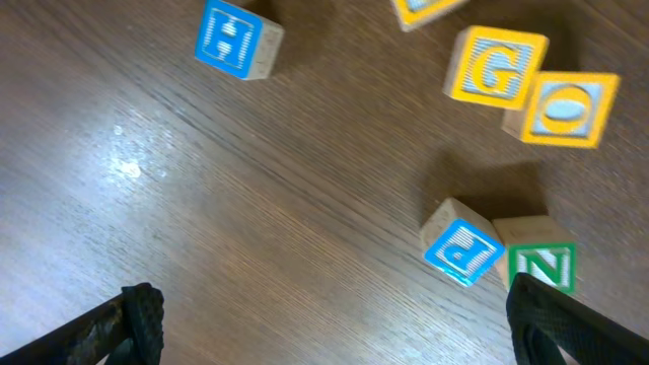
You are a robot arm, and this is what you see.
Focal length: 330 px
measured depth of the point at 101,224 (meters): 0.261
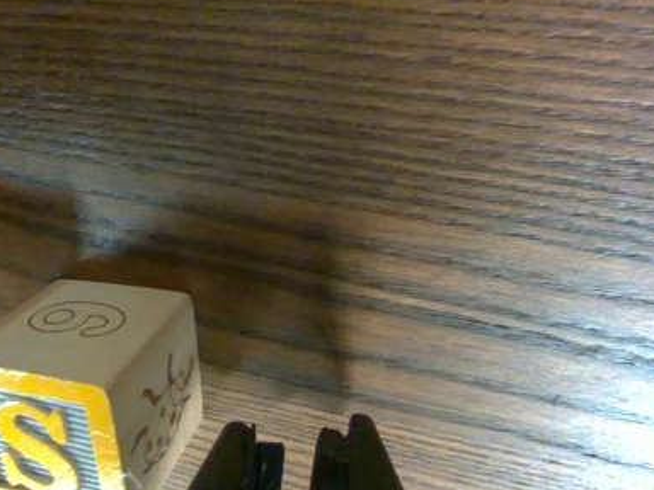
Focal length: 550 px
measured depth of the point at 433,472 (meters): 0.108
